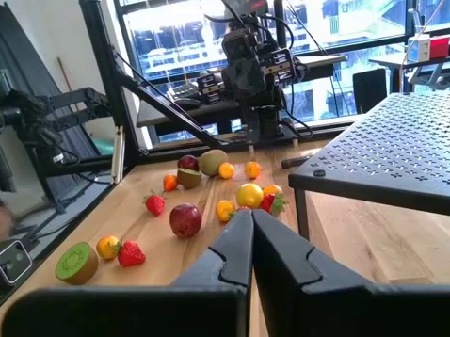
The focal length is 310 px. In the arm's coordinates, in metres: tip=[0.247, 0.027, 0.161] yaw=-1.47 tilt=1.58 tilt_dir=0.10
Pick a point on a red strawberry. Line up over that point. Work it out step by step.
Red strawberry: at (131, 256)
Going straight down, the gripper lands: below the image
Gap right in the image ≈ -0.167 m
Gap up in the image ≈ 0.234 m
Image right, in the arm's axes = (cos(yaw), sin(yaw)) = (cos(-1.47), sin(-1.47)) = (0.101, -0.995)
Image up, in the arm's axes = (-sin(yaw), cos(yaw)) = (0.995, 0.101)
Move = gap right × image right + gap up × image up = -0.167 × (0.101, -0.995) + 0.234 × (0.995, 0.101) = (0.216, 0.190) m
New position = tip + move = (0.247, 0.027) + (0.216, 0.190) = (0.463, 0.217) m
Distance to move = √(0.216² + 0.190²) = 0.288 m
Already lined up (within 0.02 m)? 0.288 ≥ 0.02, so no
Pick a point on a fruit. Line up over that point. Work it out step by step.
Fruit: at (185, 216)
Going straight down, the gripper lands: below the image
Gap right in the image ≈ -0.097 m
Gap up in the image ≈ 0.283 m
Image right, in the arm's axes = (cos(yaw), sin(yaw)) = (cos(-1.47), sin(-1.47)) = (0.101, -0.995)
Image up, in the arm's axes = (-sin(yaw), cos(yaw)) = (0.995, 0.101)
Move = gap right × image right + gap up × image up = -0.097 × (0.101, -0.995) + 0.283 × (0.995, 0.101) = (0.272, 0.125) m
New position = tip + move = (0.247, 0.027) + (0.272, 0.125) = (0.519, 0.152) m
Distance to move = √(0.272² + 0.125²) = 0.299 m
Already lined up (within 0.02 m)? 0.299 ≥ 0.02, so no
